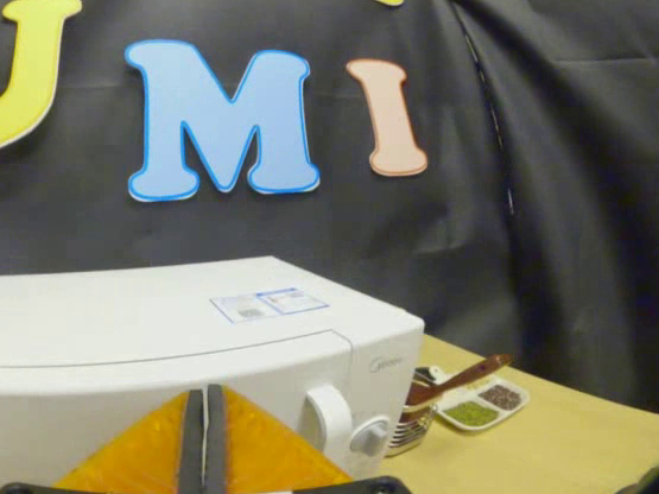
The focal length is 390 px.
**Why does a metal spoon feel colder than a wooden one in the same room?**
Metal conducts heat away from your hand faster than wood does, even though both are at the same temperature.

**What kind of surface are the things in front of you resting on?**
They are on a plain yellowish-tan tabletop.

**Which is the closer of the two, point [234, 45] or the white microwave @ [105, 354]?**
The white microwave @ [105, 354]

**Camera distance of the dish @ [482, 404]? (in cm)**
54.0 cm

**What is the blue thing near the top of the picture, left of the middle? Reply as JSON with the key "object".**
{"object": "letter M"}

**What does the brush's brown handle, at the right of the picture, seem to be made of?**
Wood, by the look of it

